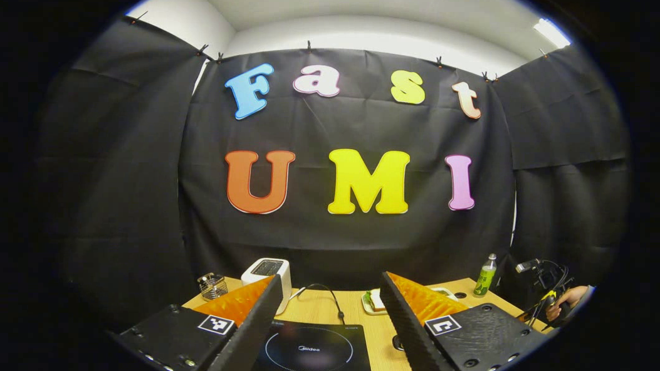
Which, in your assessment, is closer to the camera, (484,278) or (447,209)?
(484,278)

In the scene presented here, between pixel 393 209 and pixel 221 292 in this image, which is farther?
pixel 393 209

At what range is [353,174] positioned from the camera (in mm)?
896

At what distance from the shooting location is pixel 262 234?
83.8cm

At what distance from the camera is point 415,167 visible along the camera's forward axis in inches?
35.81

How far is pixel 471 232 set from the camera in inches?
34.92

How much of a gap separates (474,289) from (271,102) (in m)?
1.345

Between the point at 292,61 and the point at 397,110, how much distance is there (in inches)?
26.40

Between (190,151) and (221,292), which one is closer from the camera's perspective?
(221,292)

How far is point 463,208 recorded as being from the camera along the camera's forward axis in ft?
2.919

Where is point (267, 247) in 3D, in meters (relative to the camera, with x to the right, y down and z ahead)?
(-0.282, 0.317, 0.834)

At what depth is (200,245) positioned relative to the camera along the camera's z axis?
803 millimetres

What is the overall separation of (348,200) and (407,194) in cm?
28.6

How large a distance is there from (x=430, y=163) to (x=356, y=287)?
77.3 cm

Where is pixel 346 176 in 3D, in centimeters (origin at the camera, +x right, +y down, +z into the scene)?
(7.6, -4.6, 89.3)

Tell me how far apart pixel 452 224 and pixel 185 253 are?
4.530 feet

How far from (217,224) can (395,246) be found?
33.13 inches

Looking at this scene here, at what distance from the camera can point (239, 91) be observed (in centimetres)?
87.6

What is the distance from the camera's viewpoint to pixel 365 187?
2.930ft

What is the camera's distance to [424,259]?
85.1 centimetres

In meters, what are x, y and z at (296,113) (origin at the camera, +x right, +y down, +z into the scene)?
(-0.165, -0.397, 0.902)
